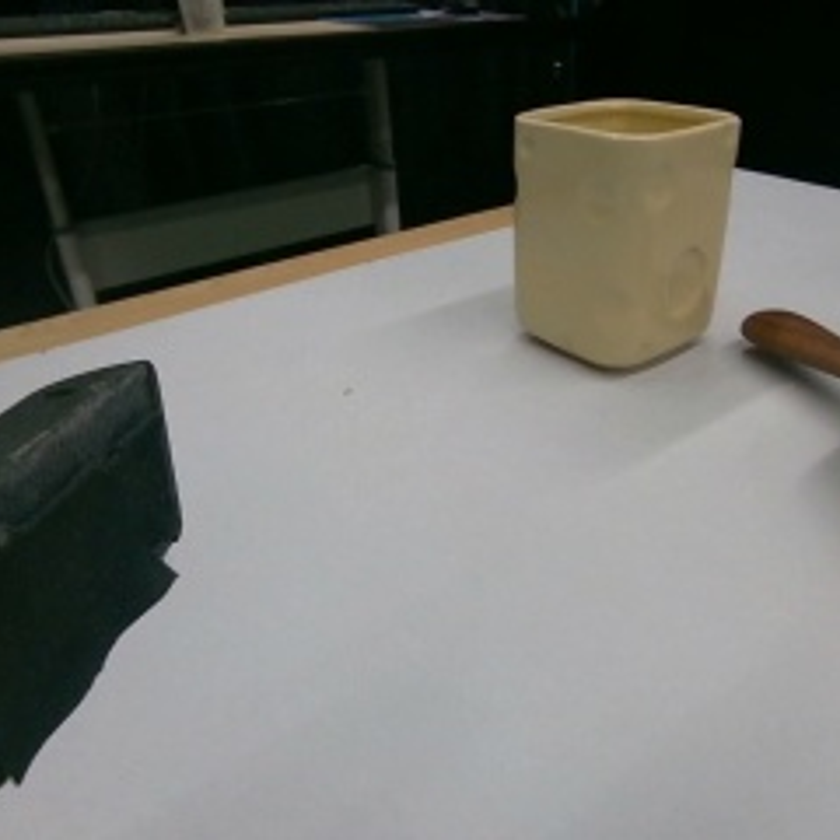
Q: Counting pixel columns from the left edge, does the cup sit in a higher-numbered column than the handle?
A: no
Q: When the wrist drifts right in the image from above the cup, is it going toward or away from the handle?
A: toward
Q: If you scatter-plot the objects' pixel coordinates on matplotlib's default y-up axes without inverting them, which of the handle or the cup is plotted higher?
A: the handle
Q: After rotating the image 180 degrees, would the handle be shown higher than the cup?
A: yes
